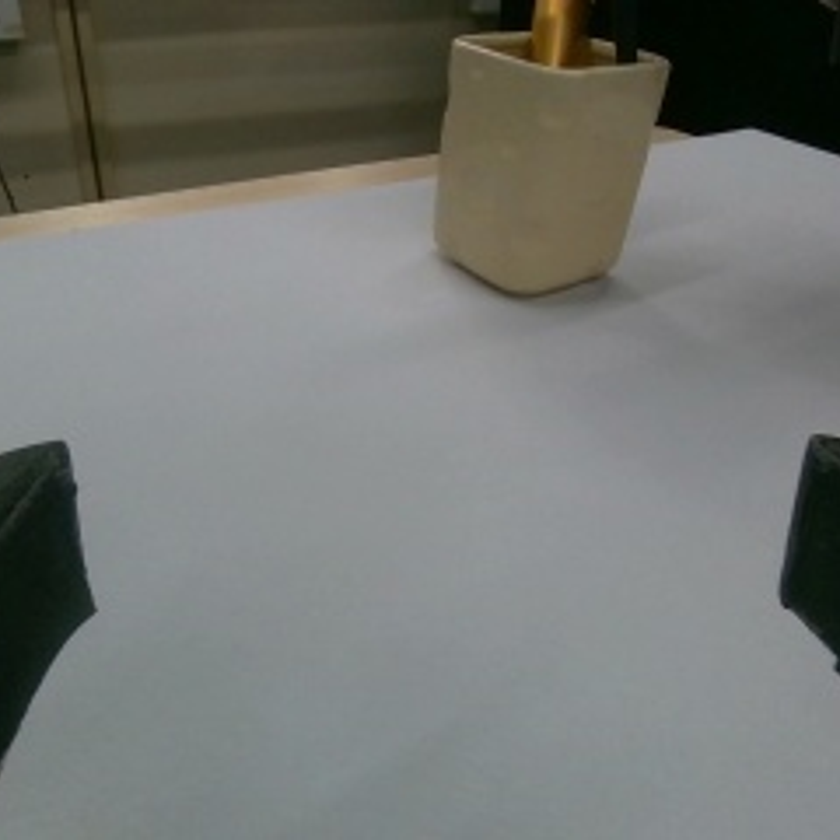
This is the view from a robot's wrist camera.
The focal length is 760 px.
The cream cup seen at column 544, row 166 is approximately 9.7 cm in width.
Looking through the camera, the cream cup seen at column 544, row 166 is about 33.6 cm away.
